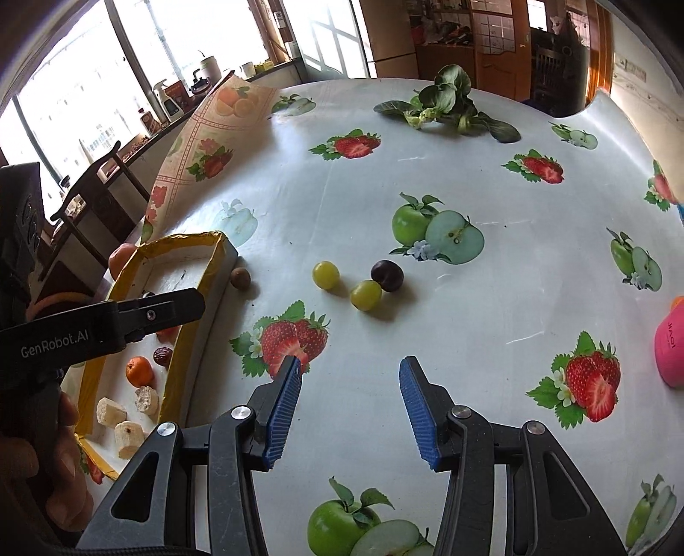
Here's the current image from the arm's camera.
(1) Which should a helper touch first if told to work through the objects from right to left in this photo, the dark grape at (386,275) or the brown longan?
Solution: the dark grape
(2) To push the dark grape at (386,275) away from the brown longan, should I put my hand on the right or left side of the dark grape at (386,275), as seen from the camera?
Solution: left
